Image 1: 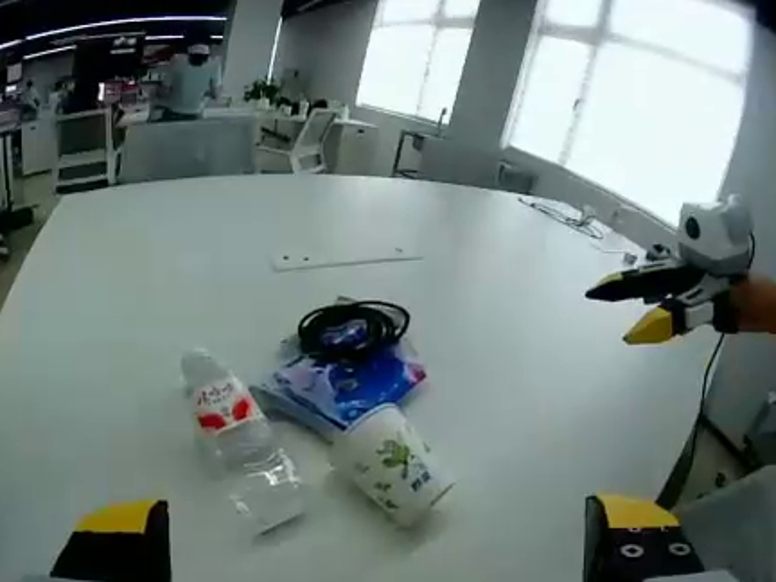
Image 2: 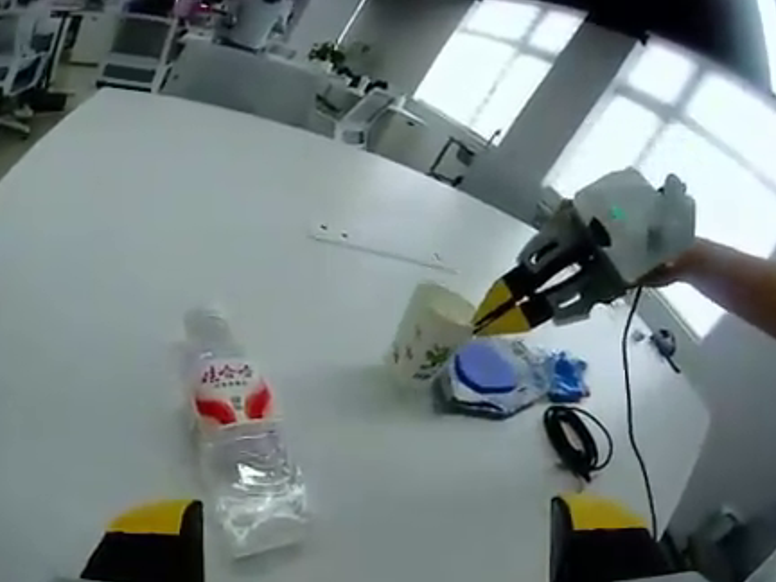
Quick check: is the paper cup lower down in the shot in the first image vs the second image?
yes
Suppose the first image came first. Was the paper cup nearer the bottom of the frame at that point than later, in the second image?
yes
